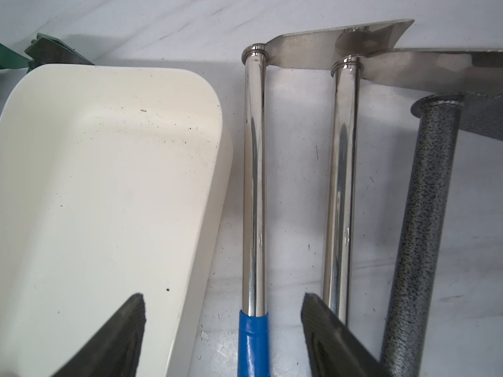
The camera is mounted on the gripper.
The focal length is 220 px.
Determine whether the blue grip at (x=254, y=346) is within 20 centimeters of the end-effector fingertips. Yes.
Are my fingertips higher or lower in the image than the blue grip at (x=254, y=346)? Higher.
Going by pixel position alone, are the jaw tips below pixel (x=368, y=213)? Yes.
